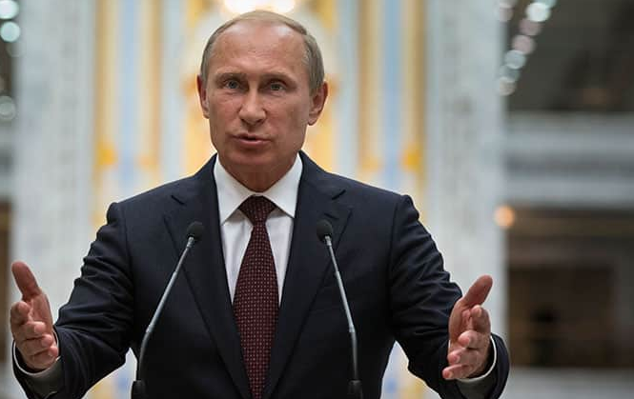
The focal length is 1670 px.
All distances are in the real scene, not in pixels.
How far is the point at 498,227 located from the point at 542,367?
19.4 ft

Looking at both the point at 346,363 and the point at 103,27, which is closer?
the point at 346,363

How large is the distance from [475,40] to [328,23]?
134cm

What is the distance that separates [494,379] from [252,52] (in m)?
0.65

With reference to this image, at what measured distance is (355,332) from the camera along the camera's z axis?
269 cm

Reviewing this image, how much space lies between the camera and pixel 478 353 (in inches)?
98.2

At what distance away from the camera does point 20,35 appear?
1503 cm

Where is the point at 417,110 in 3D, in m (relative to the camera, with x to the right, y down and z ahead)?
(0.91, -0.80, 15.11)

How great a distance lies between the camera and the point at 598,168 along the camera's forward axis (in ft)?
63.6

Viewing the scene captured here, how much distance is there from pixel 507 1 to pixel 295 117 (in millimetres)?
16487

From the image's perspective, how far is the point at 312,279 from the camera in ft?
8.97

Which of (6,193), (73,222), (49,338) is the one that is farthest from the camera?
(6,193)

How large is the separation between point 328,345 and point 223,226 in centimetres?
28

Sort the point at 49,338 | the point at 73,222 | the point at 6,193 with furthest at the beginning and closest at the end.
1. the point at 6,193
2. the point at 73,222
3. the point at 49,338

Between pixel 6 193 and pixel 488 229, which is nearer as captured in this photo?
pixel 488 229

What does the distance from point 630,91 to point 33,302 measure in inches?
731

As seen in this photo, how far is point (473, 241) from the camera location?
48.8 ft

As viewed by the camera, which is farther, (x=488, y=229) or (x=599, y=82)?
(x=599, y=82)

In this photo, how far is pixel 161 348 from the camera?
107 inches

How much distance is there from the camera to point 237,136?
8.91 ft

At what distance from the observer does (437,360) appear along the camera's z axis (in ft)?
8.85

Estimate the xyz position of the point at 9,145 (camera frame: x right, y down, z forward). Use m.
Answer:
(-3.48, -0.61, 18.72)

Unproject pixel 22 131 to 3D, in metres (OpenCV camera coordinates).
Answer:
(-2.65, -0.61, 14.88)
